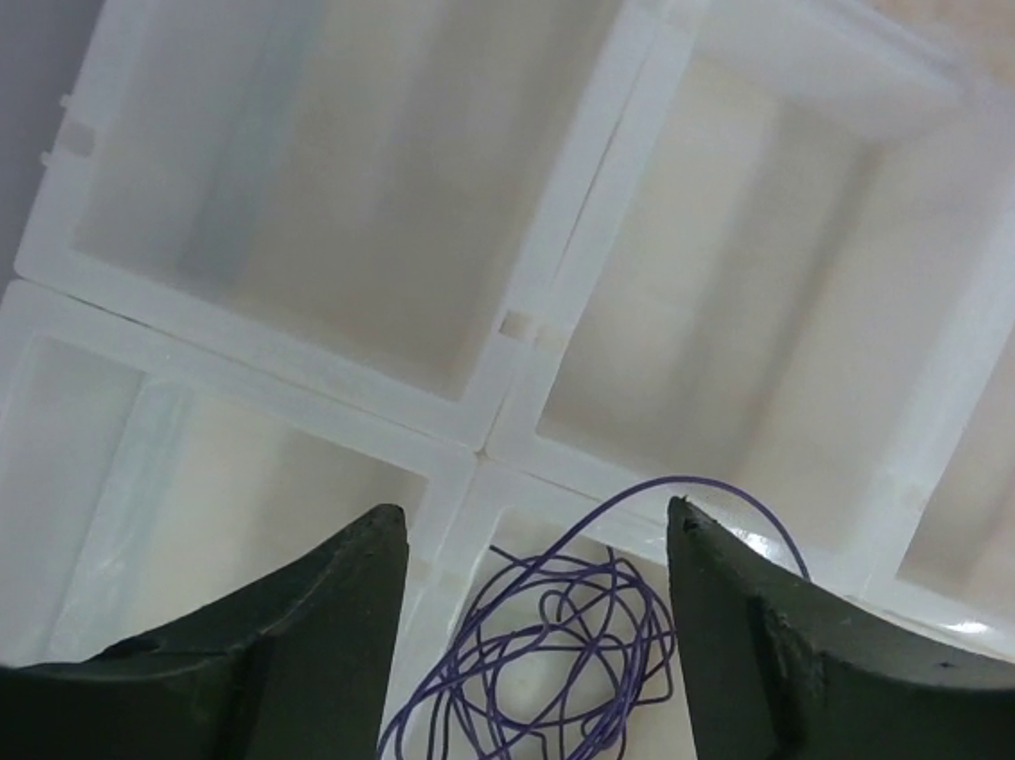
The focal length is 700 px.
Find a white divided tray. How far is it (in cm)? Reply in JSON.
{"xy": [330, 192], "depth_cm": 24.1}
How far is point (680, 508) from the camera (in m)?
0.139
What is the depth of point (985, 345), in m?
0.203
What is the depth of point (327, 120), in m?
0.237
